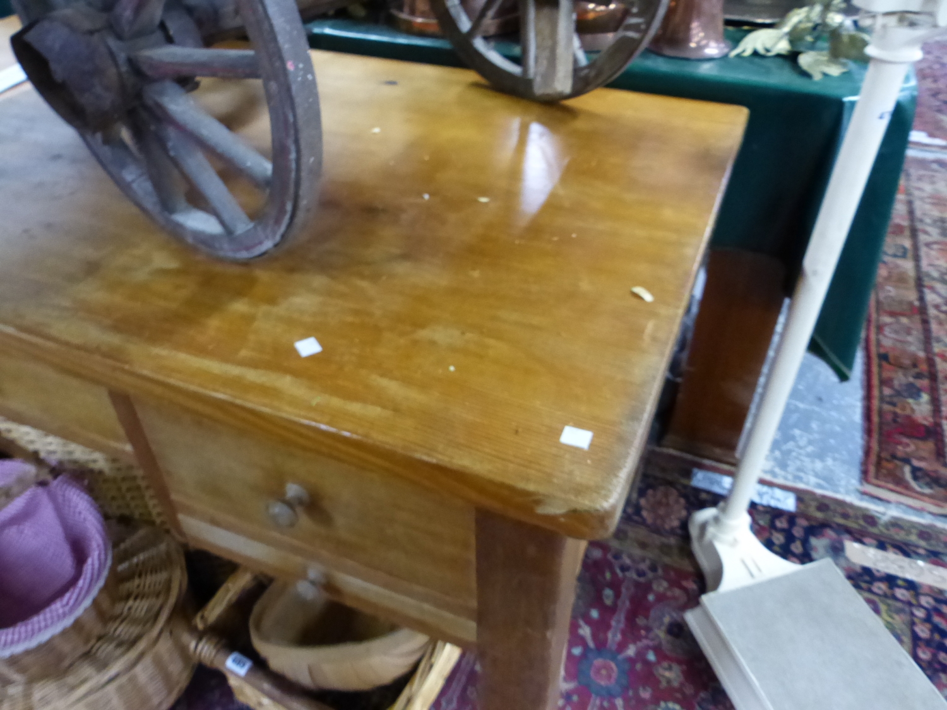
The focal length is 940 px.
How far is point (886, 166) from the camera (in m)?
1.381
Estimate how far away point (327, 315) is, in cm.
97.3
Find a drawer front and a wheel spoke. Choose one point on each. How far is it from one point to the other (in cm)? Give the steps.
Drawer front: at (331, 516), depth ~ 100.0 cm
Wheel spoke: at (197, 62), depth ~ 94.3 cm
Difference in the image plane ~ 48.0 cm
Depth difference = 100.0 - 94.3 = 5.7 cm
Total distance = sqrt(difference in the image plane**2 + depth difference**2) = sqrt(48.0**2 + 5.7**2) = 48.3 cm
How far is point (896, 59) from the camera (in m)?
1.115
